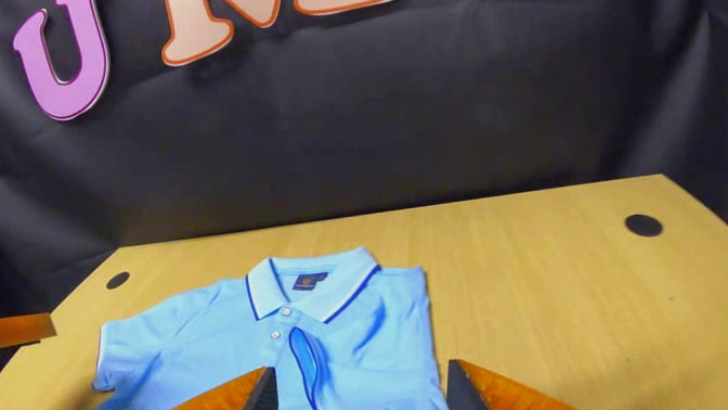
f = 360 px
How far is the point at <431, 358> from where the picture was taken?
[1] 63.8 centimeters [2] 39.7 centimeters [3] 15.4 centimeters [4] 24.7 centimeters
4
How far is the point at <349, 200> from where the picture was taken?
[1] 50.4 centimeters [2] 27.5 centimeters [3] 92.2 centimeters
1
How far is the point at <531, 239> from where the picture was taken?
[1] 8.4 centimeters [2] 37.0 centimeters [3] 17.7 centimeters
2
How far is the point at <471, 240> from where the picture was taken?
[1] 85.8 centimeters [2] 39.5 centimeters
2
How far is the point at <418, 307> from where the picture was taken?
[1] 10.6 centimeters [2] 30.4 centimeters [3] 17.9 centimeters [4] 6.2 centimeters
2
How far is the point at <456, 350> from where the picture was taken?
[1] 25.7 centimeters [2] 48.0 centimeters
1
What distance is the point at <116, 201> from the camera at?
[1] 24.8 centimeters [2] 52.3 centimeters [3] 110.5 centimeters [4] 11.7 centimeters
2
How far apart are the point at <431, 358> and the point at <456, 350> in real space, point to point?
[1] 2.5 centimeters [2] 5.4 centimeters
1
